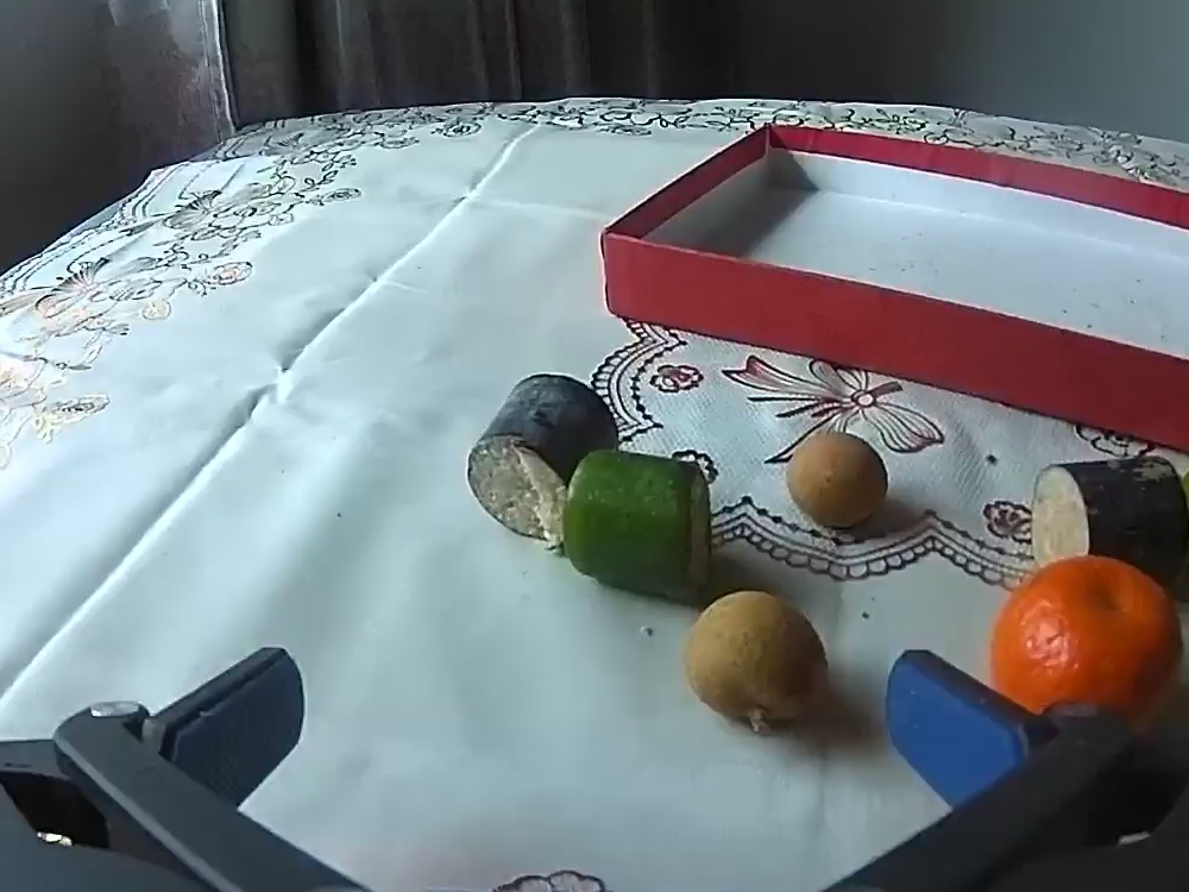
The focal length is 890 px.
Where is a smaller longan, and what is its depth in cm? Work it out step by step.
Location: (836, 475)
Endpoints: (801, 444), (872, 514)
Size in the image = sqrt((872 - 801)^2 + (514 - 444)^2) = 100 px
Physical size ≈ 2.7 cm
Distance from the camera = focal length * physical size / size in the image = 890 * 2.7 / 100 = 24.0 cm
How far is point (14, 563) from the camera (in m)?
0.24
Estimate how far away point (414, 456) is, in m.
0.28
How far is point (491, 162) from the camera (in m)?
0.53
